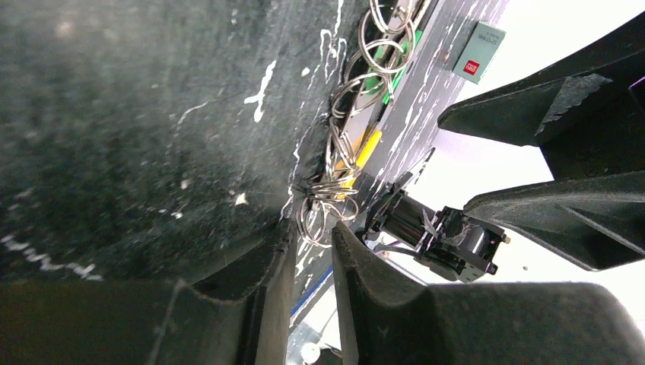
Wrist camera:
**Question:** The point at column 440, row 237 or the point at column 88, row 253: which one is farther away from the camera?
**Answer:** The point at column 440, row 237.

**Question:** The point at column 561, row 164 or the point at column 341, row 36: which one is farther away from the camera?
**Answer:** The point at column 561, row 164.

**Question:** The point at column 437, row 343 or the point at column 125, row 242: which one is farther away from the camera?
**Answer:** The point at column 125, row 242.

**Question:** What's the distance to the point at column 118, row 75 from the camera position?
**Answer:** 4.9 cm.

